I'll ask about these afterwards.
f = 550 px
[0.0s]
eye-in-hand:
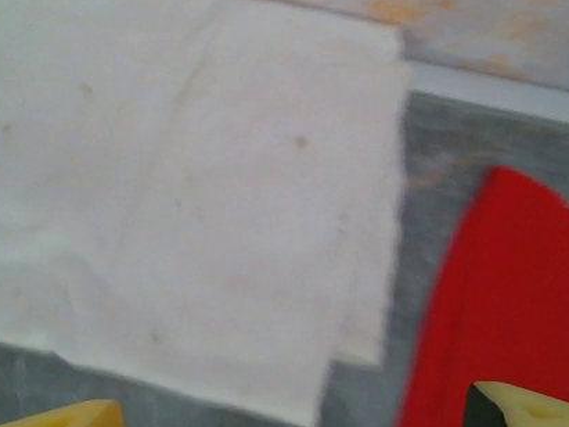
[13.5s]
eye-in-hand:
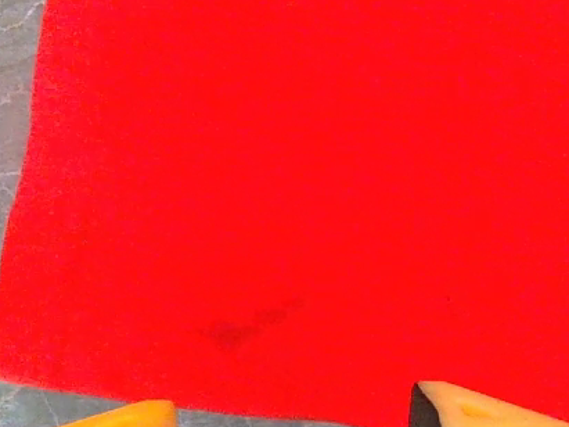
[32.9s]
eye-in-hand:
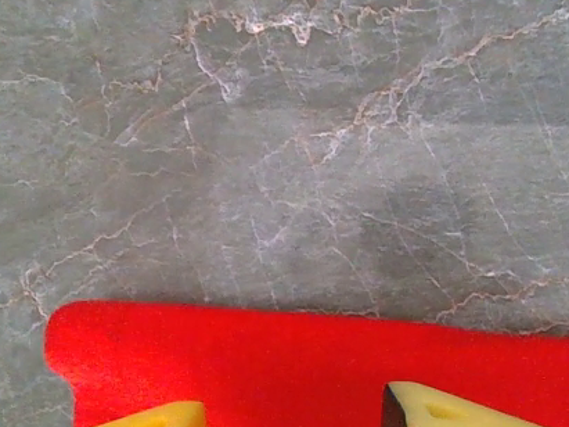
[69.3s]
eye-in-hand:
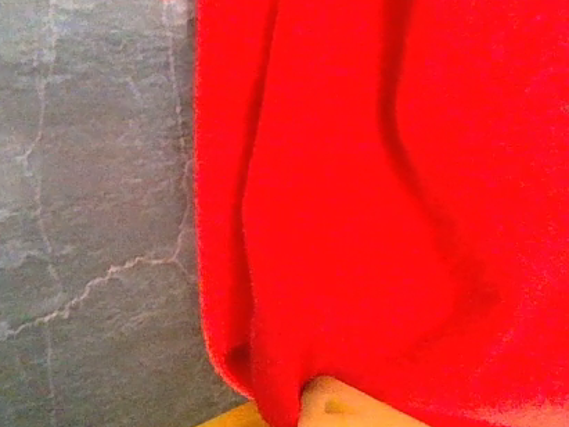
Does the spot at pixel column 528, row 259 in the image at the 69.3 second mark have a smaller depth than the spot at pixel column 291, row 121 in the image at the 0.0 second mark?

Yes

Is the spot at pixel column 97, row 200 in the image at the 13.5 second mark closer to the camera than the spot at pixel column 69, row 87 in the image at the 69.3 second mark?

No

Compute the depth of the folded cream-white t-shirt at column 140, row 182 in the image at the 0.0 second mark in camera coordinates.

Approx. 28.5 centimeters

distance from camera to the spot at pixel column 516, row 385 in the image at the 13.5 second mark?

Approx. 14.8 centimeters

